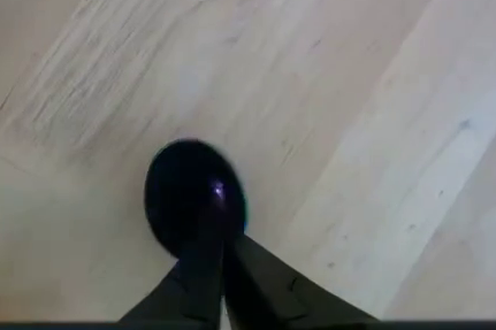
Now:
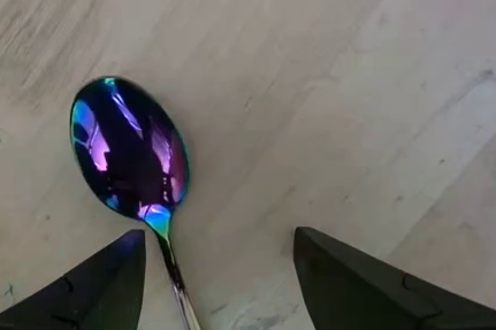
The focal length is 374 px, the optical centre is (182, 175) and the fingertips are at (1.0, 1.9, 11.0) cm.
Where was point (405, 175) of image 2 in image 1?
[415, 207]
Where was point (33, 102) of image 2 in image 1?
[88, 159]
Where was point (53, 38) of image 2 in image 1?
[108, 96]
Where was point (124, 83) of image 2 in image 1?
[197, 144]
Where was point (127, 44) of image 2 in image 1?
[182, 102]
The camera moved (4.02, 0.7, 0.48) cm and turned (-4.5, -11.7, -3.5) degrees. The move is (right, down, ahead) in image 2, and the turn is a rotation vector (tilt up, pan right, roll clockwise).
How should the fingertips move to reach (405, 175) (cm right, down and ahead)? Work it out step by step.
Same point in image 1: (415, 207)
Lens distortion: small
With the camera's turn undone = (415, 207) rotated by (4.5, 11.7, 3.5) degrees = (534, 199)
Shift in x = 534 - 405 = 129 px
Pixels from centre = 534 - 182 = 352 px
Depth = (focal length * move right - pixels from centre * move ahead) / shift = (374 * 4.02 - 352 * 0.48) / 129 = (1503.48 - 168.96) / 129 = 1334.52 / 129 = 10.3 cm
Right of the camera = (x - centre x) * depth / focal length = (405 - 182) * 10.3 / 374 = 6.1 cm
Down from the camera = (y - centre y) * depth / focal length = (175 - 175) * 10.3 / 374 = 0.0 cm
Offset = (right, down, depth) - fingertips = (6.1, 0.0, 10.3) - (1.0, 1.9, 11.0) = (5.1, -1.9, -0.7) cm
If I closed now, would that point be between the fingertips? no
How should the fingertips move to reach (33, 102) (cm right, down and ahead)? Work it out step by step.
Same point in image 1: (88, 159)
Lens distortion: small
With the camera's turn undone = (88, 159) rotated by (4.5, 11.7, 3.5) degrees = (168, 127)
Shift in x = 168 - 33 = 135 px
Pixels from centre = 168 - 182 = -14 px
Depth = (focal length * move right - pixels from centre * move ahead) / shift = (374 * 4.02 - (-14) * 0.48) / 135 = (1503.48 - (-6.72)) / 135 = 1510.2 / 135 = 11.2 cm
Right of the camera = (x - centre x) * depth / focal length = (33 - 182) * 11.2 / 374 = -4.5 cm
Down from the camera = (y - centre y) * depth / focal length = (102 - 175) * 11.2 / 374 = -2.2 cm
Offset = (right, down, depth) - fingertips = (-4.5, -2.2, 11.2) - (1.0, 1.9, 11.0) = (-5.5, -4.1, 0.2) cm
If I closed now, would that point be between the fingertips? no
